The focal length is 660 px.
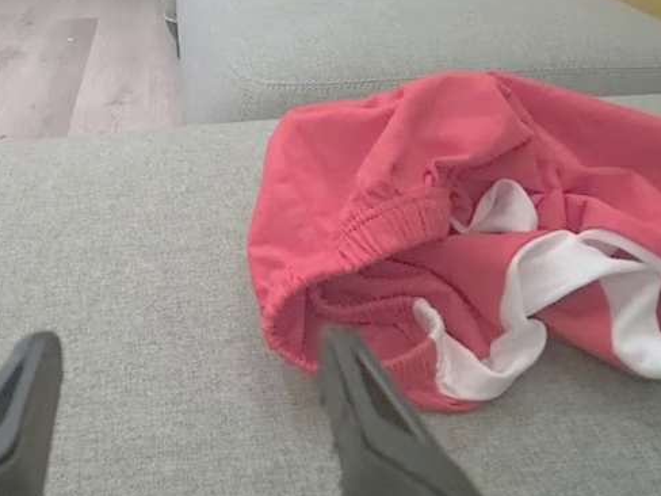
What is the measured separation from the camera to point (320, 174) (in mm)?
257

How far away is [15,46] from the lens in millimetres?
1995

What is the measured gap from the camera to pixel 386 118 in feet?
0.805

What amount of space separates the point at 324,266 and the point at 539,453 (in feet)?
0.313

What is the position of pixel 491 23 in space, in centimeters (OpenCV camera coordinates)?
(17.2, -24.9, 80.5)

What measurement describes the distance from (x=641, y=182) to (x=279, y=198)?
143mm

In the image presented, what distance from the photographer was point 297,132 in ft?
0.851

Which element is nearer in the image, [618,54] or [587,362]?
[587,362]

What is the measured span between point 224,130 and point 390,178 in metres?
0.267

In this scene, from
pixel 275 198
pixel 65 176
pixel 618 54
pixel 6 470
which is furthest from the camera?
pixel 618 54

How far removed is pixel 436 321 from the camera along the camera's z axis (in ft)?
0.795

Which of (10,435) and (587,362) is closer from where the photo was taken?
(10,435)

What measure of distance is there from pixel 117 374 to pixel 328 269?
9.3 centimetres

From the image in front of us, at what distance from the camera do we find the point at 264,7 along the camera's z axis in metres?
0.863

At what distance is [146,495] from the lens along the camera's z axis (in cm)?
20.4

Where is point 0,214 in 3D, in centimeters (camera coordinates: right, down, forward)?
(-18.3, -2.0, 34.4)

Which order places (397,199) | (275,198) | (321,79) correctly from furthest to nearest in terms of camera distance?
(321,79) > (275,198) > (397,199)

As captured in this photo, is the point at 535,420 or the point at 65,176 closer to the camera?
the point at 535,420

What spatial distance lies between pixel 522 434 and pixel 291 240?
104mm

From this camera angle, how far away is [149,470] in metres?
0.211

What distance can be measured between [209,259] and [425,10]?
607 millimetres

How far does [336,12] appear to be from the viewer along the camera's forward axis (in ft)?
2.671

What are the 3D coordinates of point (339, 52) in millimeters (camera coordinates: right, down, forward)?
(6, -207, 735)
